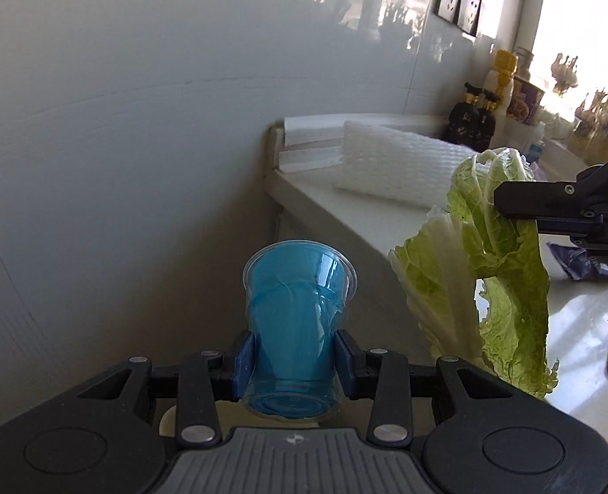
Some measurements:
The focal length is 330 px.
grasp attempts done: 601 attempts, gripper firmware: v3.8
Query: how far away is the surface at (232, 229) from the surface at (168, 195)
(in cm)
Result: 10.0
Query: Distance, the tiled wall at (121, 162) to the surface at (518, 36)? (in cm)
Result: 89.7
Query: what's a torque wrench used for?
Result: It tightens a bolt or nut to a set torque.
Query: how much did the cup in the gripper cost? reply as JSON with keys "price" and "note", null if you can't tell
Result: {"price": null, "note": "can't tell the cup's price from the photo"}
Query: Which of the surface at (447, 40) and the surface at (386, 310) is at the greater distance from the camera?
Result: surface at (447, 40)
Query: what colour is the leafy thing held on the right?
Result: Light green, paler at the stem
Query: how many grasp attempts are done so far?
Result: 601 grasp attempts have been done.
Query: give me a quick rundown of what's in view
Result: A black gripper holds a clear-rimmed cup in the foreground, and another black tool on the right holds a limp leafy vegetable. Behind them is a white counter with a sheet of bubble-wrap-like material and some bottles near a bright window. A pale wall fills most of the left side.
